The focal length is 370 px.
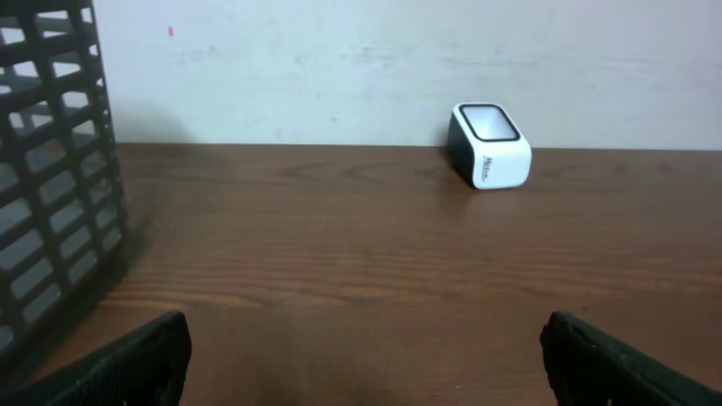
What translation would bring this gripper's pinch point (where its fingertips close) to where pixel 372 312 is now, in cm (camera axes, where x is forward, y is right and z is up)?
(22.2, 0.8, -6.1)

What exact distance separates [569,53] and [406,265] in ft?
1.50

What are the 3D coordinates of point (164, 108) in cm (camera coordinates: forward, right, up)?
(56.5, -31.1, 14.8)

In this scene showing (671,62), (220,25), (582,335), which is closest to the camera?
(582,335)

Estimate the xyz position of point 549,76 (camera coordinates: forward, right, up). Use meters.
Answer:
(0.591, 0.301, 0.208)

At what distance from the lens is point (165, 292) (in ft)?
1.06

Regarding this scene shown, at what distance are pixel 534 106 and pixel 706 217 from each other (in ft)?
0.93

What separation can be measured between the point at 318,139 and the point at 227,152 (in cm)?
14.7

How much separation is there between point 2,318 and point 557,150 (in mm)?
733

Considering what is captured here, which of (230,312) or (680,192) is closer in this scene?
(230,312)

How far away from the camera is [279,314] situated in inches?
12.20

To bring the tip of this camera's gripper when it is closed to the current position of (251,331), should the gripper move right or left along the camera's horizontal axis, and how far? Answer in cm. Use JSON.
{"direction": "left", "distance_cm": 9.0}

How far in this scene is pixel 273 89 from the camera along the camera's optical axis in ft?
1.85

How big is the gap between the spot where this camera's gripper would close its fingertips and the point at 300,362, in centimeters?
20.2

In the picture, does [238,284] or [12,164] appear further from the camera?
[238,284]

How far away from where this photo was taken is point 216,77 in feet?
1.79

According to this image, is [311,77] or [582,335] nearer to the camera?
[582,335]

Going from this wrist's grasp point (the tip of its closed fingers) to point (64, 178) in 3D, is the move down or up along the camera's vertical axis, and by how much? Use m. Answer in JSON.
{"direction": "up", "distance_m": 0.051}

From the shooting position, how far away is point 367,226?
0.43 meters

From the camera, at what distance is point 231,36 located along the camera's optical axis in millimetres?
519

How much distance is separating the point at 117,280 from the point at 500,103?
0.58 metres

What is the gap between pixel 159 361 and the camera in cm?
8.1

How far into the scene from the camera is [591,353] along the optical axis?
75mm

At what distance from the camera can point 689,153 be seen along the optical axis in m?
0.68

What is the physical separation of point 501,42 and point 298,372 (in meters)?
0.54

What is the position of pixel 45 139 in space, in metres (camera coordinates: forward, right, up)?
(0.231, -0.203, 0.041)

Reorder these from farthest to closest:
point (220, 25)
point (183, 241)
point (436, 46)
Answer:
point (436, 46), point (220, 25), point (183, 241)
